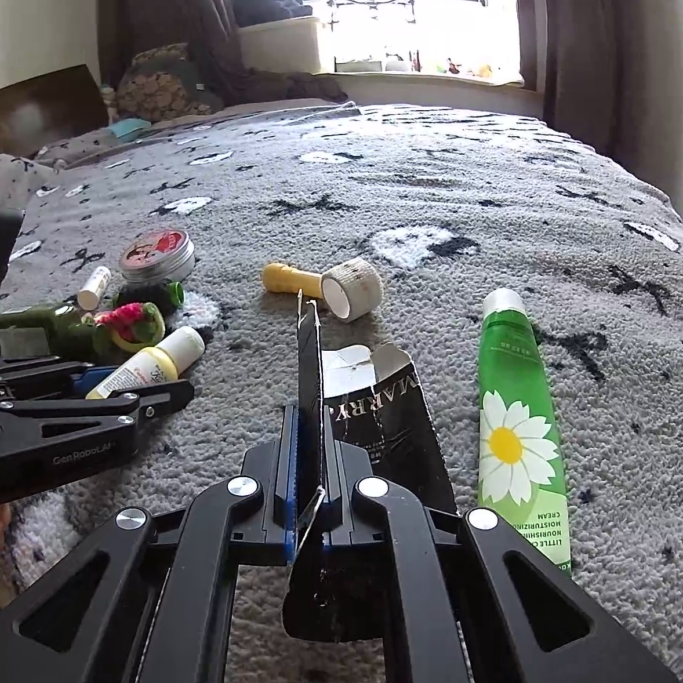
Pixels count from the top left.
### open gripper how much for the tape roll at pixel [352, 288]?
roughly 4 cm

